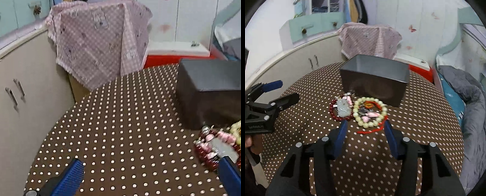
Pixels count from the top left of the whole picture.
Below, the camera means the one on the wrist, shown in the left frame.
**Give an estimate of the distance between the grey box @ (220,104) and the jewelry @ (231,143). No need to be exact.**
5 cm.

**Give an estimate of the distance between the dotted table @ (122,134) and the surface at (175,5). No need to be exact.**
156 cm.

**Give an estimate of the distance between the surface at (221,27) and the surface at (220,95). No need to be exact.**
161 cm.

